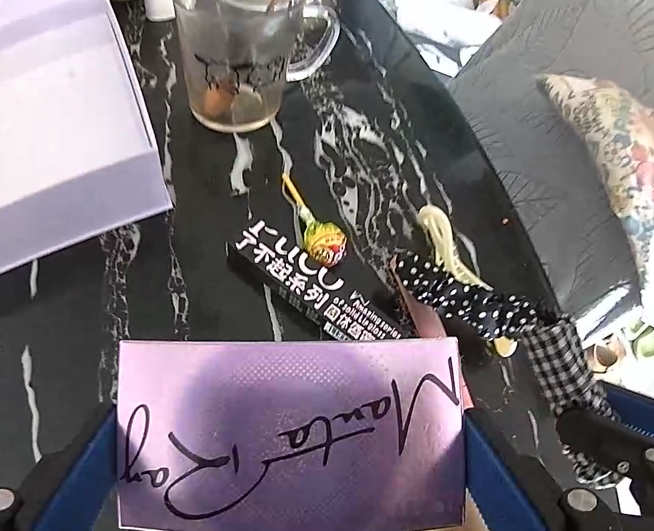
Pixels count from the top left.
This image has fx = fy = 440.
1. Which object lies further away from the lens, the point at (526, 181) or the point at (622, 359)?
The point at (622, 359)
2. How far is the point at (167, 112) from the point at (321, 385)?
Approx. 11.6in
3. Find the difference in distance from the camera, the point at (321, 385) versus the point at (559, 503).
Approx. 1.3in
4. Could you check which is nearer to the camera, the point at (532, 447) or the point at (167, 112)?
The point at (532, 447)
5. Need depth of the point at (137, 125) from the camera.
Approx. 12.0in
